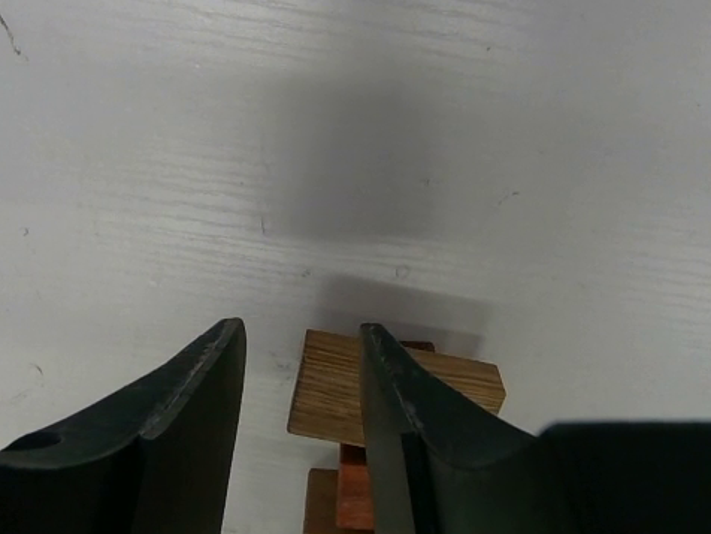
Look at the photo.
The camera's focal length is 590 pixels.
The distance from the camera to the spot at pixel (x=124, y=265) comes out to 0.183 metres.
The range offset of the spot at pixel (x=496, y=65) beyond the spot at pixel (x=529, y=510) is 0.116 metres.
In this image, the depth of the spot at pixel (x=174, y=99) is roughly 0.160 metres.
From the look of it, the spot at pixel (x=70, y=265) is 0.183 metres from the camera.
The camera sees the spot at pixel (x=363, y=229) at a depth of 0.177 metres.
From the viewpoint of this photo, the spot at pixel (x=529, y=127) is 0.163 metres away.
